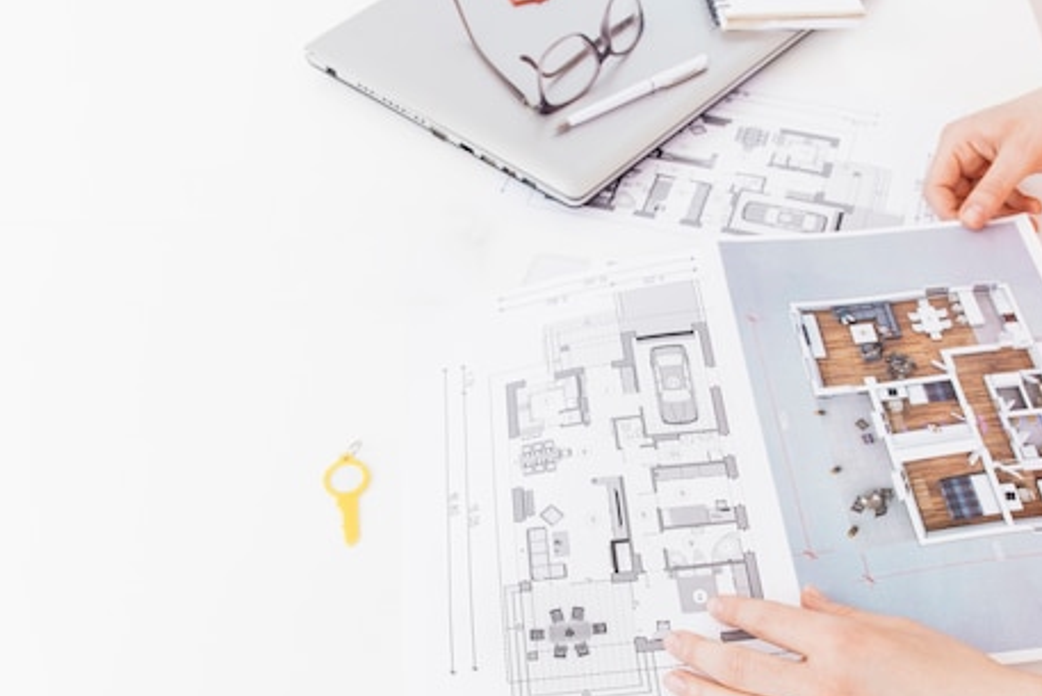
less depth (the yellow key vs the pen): yellow key
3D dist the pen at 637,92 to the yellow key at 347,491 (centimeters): 38.1
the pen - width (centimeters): 1.1
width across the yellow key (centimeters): 2.3
